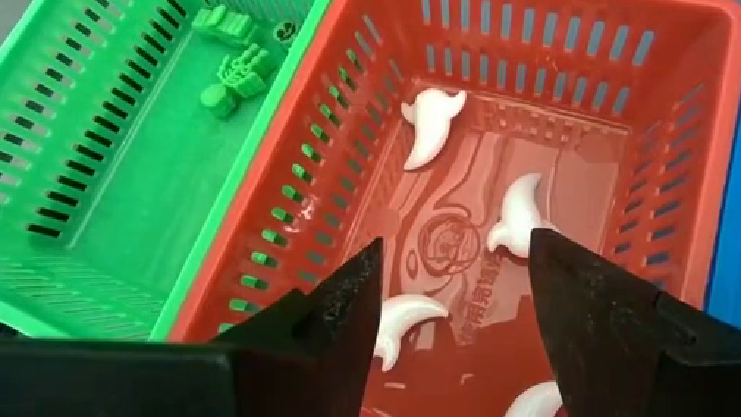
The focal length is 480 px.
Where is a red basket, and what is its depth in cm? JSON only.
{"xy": [595, 60], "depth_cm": 15.2}
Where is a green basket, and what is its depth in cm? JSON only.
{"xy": [90, 166], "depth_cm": 19.8}
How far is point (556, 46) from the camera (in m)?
0.15
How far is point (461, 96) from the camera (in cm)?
17.9
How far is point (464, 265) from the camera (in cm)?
16.4
